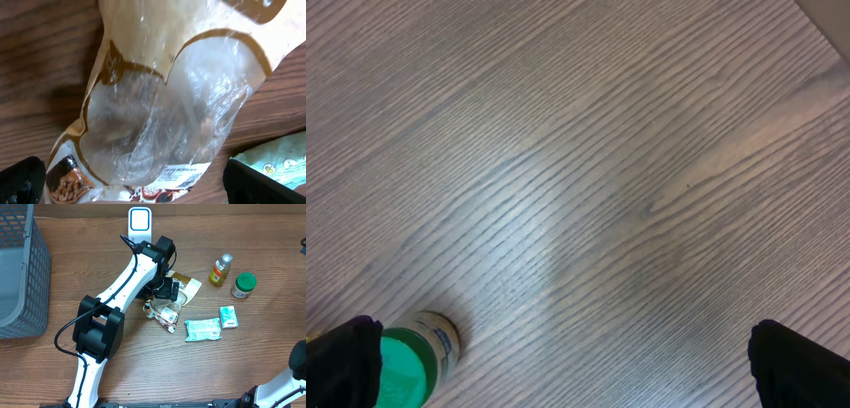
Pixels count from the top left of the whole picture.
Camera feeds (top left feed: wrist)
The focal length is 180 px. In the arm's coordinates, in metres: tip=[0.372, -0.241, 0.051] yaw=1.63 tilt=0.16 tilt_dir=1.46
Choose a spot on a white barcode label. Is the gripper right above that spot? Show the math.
White barcode label: pixel (179, 171)
Where the gripper would land: (125, 143)
Gap right in the picture: about 0.039 m
Gap up in the picture: about -0.032 m
Picture right, in the arm's axes = (cos(yaw), sin(yaw)) = (cos(1.63), sin(1.63)) = (-0.059, 0.998)
Picture up, in the arm's axes = (-sin(yaw), cos(yaw)) = (-0.998, -0.059)
Move = gap right * picture right + gap up * picture up = 0.039 * (-0.059, 0.998) + (-0.032) * (-0.998, -0.059) = (0.030, 0.041) m
Target = tip + move = (0.372, -0.241) + (0.030, 0.041) = (0.402, -0.200) m
Length of the move = sqrt(0.030^2 + 0.041^2) = 0.051 m
Lined up (within 0.02 m)? 0.051 >= 0.02, so no
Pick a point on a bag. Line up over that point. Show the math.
Bag: pixel (160, 114)
Where the gripper would land: (125, 143)
Gap right in the picture: about 0.020 m
Gap up in the picture: about 0.019 m
Picture right, in the arm's axes = (cos(yaw), sin(yaw)) = (cos(1.63), sin(1.63)) = (-0.059, 0.998)
Picture up, in the arm's axes = (-sin(yaw), cos(yaw)) = (-0.998, -0.059)
Move = gap right * picture right + gap up * picture up = 0.020 * (-0.059, 0.998) + 0.019 * (-0.998, -0.059) = (-0.020, 0.019) m
Target = tip + move = (0.372, -0.241) + (-0.020, 0.019) = (0.352, -0.222) m
Length of the move = sqrt((-0.020)^2 + 0.019^2) = 0.028 m
Lined up before the move (within 0.02 m)? 0.028 >= 0.02, so no
